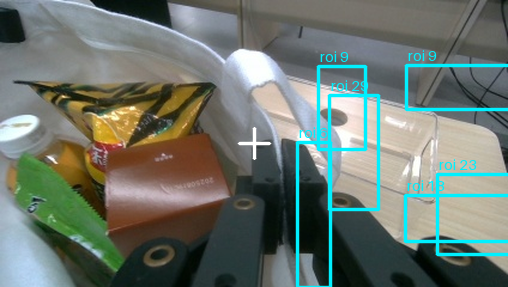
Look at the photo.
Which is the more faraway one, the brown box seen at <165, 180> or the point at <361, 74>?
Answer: The point at <361, 74> is farther.
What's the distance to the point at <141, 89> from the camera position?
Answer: It's about 185 mm away.
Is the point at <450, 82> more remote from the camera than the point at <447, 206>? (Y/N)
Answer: Y
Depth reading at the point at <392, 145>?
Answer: Maybe 401 mm.
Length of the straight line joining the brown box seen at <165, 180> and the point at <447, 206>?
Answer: They're about 349 mm apart.
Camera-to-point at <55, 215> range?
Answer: The point at <55, 215> sits about 182 mm away.
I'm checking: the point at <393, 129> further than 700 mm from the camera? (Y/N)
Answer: N
